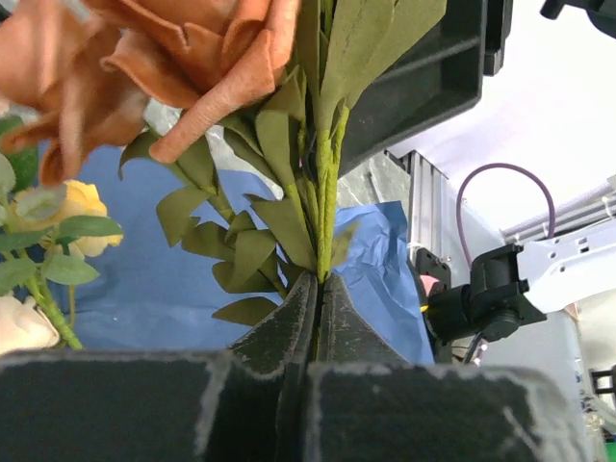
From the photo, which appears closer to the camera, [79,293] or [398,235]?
[79,293]

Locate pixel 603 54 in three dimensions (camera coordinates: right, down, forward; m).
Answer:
(0.384, -0.230, 0.506)

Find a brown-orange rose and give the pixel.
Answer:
(128,67)

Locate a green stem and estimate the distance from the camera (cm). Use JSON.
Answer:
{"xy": [325, 221], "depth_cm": 14.1}

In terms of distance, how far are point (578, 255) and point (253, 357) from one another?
0.41m

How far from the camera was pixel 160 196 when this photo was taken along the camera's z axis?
14.28 inches

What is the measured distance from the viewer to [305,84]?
0.14 meters

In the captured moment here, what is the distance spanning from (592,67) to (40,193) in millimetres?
631

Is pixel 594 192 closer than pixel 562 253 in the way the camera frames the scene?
No

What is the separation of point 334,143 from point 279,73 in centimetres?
2.7

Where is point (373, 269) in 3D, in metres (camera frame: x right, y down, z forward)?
(0.077, 0.045, 0.473)

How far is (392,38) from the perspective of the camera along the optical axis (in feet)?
0.42

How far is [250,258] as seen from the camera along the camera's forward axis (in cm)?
15.4

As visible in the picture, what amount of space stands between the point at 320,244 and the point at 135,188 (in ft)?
0.84

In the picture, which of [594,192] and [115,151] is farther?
[594,192]

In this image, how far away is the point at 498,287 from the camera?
429 mm

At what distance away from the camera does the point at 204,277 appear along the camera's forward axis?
35.8 cm

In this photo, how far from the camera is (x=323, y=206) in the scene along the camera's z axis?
139mm

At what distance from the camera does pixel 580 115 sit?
0.58 metres
